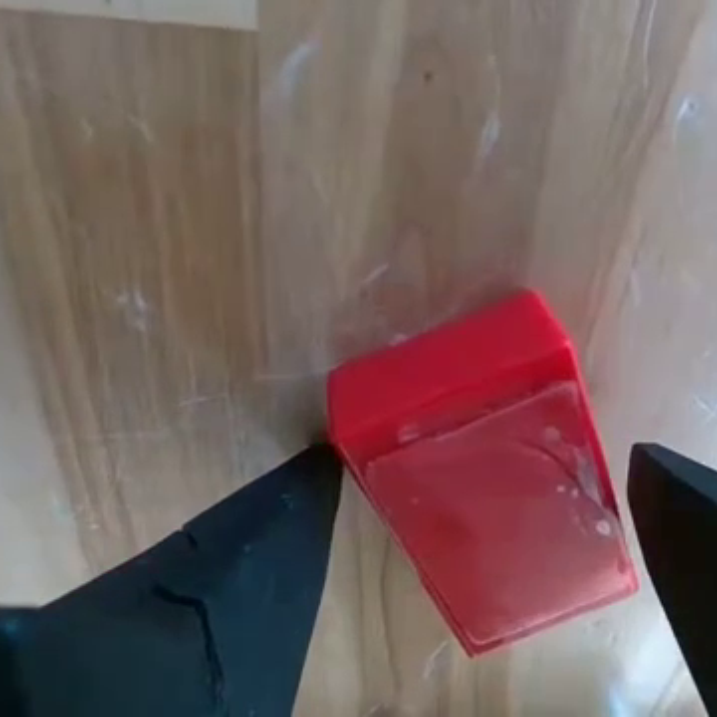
TCP correction for the red block: left: 0.6 cm; up: 1.6 cm
the red block distance from lens: 8.5 cm
